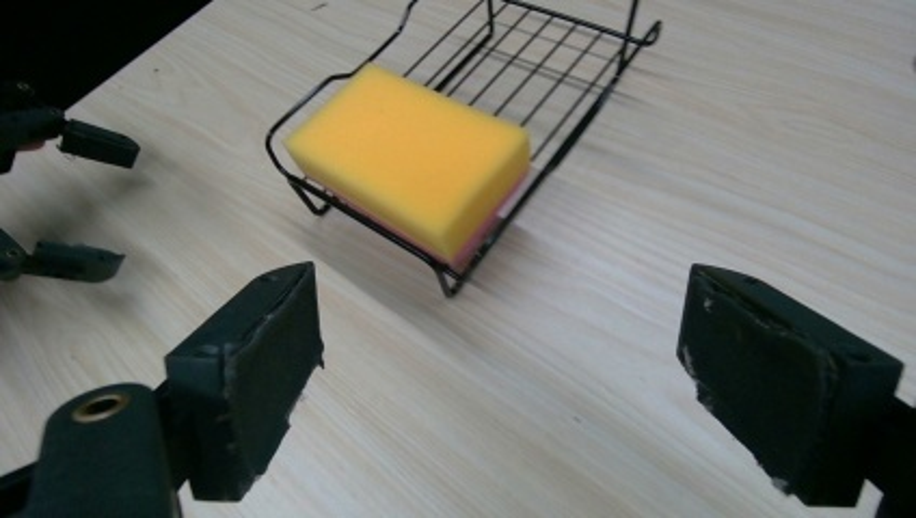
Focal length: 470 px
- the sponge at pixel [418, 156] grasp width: 7.2 centimeters
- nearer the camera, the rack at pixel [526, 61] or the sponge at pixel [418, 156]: the sponge
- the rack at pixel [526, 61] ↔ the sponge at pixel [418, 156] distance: 16.1 centimeters
